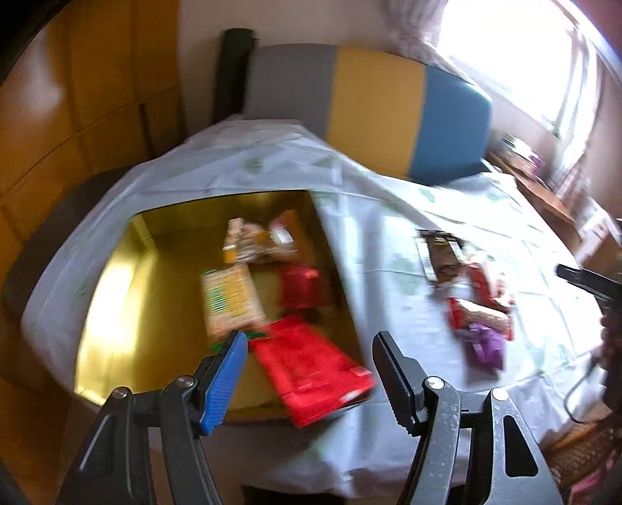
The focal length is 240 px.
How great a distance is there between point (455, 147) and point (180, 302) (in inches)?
43.98

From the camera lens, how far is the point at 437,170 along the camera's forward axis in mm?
871

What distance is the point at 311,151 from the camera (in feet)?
1.668

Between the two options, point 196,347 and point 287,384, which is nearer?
point 287,384

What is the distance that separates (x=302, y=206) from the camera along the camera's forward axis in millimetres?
328

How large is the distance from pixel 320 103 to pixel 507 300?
91.5cm

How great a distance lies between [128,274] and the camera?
0.260 m

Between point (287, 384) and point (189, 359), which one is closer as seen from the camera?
point (287, 384)

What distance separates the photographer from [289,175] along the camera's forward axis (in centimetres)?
43.2

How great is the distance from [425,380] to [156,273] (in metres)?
0.317

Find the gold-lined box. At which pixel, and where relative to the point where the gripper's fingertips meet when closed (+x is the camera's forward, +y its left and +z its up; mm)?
[113, 295], offset (90, 240, 6)

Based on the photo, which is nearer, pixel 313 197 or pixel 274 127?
pixel 313 197

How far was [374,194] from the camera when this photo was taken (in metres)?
0.408

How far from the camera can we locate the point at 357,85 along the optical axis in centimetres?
71.5

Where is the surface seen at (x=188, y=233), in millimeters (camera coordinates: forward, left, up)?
(321, 179, 56)

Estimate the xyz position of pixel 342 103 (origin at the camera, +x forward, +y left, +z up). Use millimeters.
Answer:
(770, -135, 665)

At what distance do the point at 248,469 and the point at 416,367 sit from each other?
0.579 ft

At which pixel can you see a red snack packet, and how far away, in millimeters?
(311,368), 169 millimeters

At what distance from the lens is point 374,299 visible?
0.269 meters
